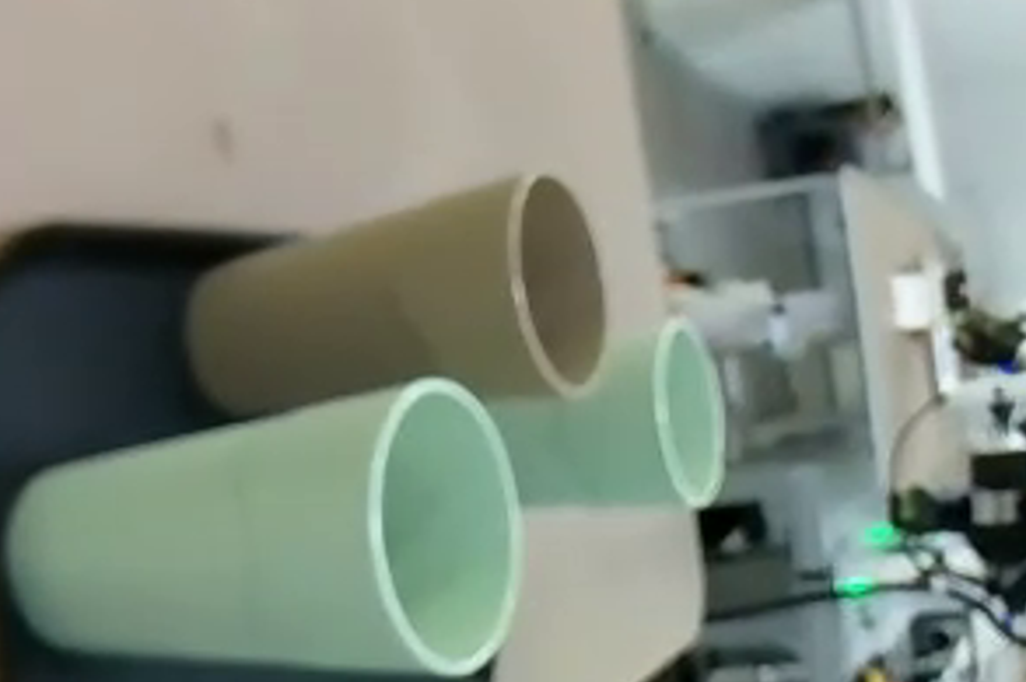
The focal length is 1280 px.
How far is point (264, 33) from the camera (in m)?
0.590
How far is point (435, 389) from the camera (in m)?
0.382
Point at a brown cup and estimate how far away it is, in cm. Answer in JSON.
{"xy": [470, 285], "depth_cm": 44.6}
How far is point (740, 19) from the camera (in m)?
3.911
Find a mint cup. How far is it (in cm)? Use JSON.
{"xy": [344, 529], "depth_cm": 34.6}
